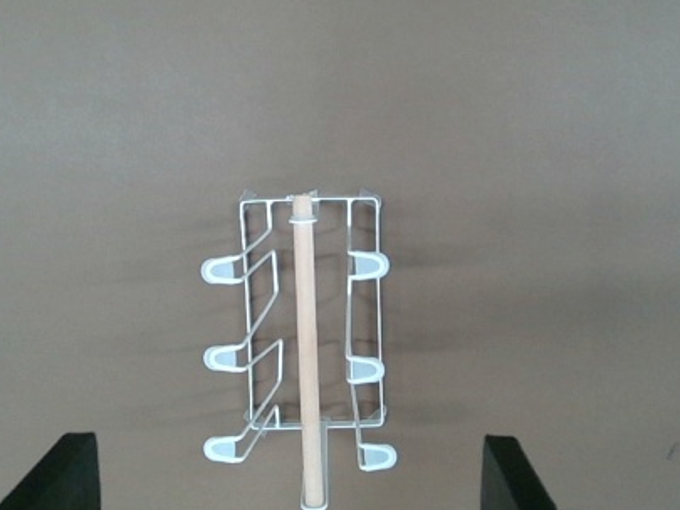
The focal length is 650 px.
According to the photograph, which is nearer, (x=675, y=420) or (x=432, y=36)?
(x=432, y=36)

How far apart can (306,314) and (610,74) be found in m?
0.385

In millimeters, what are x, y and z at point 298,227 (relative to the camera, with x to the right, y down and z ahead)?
(-29, -20, 456)

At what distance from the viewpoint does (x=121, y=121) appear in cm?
61.6

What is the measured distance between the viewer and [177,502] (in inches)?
26.57

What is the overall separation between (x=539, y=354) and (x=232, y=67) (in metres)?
0.412

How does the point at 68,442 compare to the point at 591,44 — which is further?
the point at 591,44

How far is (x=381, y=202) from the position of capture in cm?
63.0

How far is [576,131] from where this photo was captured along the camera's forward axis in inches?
24.51

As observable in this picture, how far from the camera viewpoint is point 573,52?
2.005 ft

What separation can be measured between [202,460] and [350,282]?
0.239 meters

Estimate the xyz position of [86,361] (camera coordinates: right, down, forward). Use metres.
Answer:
(-0.254, 0.106, 0.651)

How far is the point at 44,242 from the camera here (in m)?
0.632

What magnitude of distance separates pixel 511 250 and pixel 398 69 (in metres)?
0.207

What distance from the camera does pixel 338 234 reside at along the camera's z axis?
63.3 centimetres

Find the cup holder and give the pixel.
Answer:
[301, 354]

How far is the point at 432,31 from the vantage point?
0.607 m

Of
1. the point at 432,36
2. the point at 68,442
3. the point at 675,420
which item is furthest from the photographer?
the point at 675,420
